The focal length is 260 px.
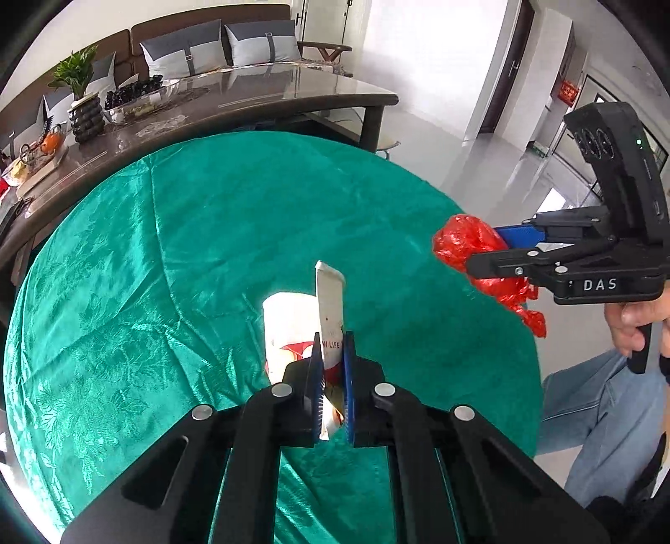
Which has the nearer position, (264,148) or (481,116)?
(264,148)

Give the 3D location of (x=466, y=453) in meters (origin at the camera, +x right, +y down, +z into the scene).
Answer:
(0.033, 0.043, 0.047)

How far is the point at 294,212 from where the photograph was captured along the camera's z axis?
0.270 metres

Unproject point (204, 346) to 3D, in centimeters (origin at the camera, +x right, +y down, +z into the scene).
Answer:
(-9.7, 4.9, 17.0)

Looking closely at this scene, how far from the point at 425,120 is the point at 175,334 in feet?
8.768

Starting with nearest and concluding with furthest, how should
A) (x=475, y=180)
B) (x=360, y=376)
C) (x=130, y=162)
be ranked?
(x=360, y=376)
(x=130, y=162)
(x=475, y=180)

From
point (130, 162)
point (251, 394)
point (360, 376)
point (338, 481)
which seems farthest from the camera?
point (130, 162)

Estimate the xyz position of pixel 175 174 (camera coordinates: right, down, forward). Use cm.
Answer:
(-23.2, -15.4, 29.8)

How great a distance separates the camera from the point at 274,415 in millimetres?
64

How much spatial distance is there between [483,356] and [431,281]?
0.088 metres

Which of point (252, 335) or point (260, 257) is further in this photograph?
point (260, 257)

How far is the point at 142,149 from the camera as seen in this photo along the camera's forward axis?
0.311 m

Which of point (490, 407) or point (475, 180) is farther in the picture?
point (475, 180)

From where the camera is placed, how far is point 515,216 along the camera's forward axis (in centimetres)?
126.8

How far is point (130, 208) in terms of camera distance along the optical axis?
250 mm

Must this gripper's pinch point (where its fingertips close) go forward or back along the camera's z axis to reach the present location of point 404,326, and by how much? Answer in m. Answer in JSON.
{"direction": "forward", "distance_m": 0.073}

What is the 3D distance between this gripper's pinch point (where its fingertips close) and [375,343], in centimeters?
7.0

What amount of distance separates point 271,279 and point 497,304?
0.225 metres

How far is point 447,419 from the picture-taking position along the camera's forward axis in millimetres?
64

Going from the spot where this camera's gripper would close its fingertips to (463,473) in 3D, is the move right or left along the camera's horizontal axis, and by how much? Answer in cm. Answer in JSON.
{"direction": "right", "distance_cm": 3.2}

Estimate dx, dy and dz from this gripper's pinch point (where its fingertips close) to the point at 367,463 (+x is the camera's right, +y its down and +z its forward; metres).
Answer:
(0.022, 0.084, 0.005)

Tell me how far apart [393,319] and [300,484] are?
0.145m

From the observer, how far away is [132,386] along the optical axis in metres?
0.139

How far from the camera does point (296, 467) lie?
12.9 cm

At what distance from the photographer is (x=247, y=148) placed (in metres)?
0.353

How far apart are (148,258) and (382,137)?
1.109 m

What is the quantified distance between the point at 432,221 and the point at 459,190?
1245 millimetres
